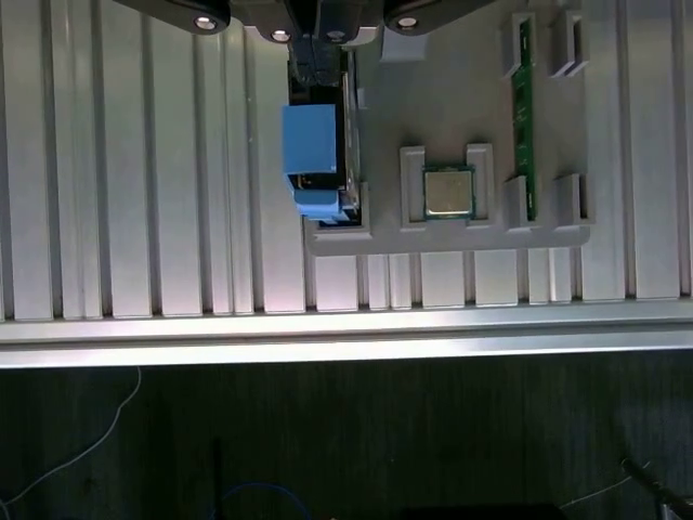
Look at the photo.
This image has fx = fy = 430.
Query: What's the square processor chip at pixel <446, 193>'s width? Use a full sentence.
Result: Measured across, the square processor chip at pixel <446, 193> comes to 3.3 cm.
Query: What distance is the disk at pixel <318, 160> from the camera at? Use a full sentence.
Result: The range from the camera to the disk at pixel <318, 160> is 16.3 cm.
